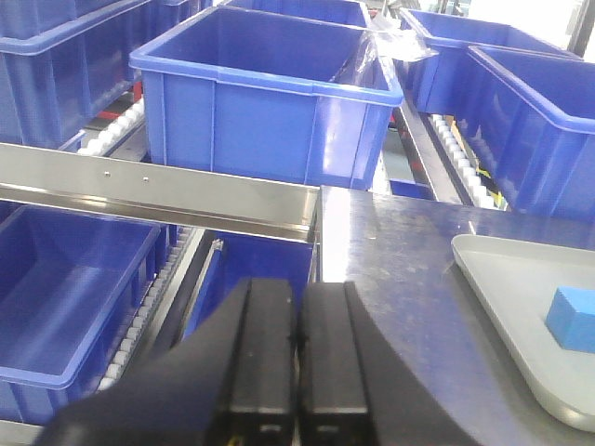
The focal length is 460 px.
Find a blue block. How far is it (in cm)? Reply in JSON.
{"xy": [572, 319], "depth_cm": 34.7}
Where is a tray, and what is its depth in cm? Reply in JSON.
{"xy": [493, 280], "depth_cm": 44.4}
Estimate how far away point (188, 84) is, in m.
0.598
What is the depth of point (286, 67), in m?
1.049
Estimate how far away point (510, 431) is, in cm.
29.2
